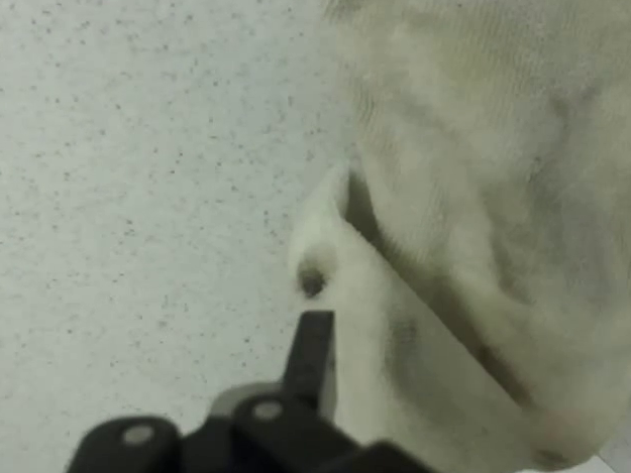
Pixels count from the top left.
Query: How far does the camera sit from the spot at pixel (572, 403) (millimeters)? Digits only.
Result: 287
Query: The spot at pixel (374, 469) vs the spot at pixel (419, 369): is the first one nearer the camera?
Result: Yep
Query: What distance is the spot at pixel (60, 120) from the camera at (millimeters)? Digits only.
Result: 286
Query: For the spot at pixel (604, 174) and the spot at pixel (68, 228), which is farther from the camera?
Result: spot at pixel (68, 228)
